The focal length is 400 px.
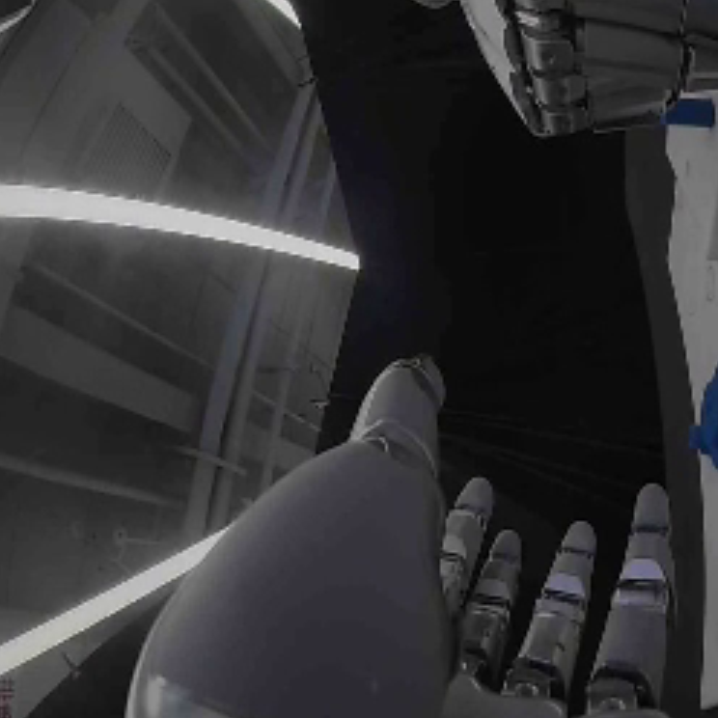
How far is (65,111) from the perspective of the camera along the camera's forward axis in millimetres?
1723

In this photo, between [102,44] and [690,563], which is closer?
[690,563]

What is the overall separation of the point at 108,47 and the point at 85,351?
59.14 inches

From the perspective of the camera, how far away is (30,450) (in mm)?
1644

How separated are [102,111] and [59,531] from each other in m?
2.008

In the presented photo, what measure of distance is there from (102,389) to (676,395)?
2.405 m

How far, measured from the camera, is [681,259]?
0.939 ft

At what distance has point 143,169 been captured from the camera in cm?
220.7

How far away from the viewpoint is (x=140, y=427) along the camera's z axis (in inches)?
87.27

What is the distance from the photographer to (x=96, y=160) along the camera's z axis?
76.19 inches

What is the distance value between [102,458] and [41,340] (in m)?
0.683

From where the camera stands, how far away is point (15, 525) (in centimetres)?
158.2

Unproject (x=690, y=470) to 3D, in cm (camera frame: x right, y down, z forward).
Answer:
(27.9, 6.5, 25.3)

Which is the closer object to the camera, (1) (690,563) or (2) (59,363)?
(1) (690,563)

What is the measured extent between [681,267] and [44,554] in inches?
107.28

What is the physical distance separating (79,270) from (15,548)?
129.9 cm

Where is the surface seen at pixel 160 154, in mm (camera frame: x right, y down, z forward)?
(-1287, -1108, 2298)

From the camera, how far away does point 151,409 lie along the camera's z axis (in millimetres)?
2217

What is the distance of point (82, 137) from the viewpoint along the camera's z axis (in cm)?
183.4

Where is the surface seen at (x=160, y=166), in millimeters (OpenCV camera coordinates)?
(-1285, -1045, 2307)
